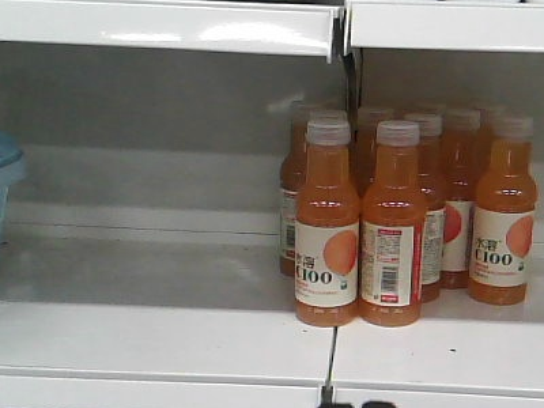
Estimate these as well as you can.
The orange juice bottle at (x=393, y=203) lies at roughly 62.7 cm from the camera.
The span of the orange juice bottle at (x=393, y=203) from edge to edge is 5.8 cm.
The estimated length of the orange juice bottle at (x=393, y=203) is 19.6 cm.
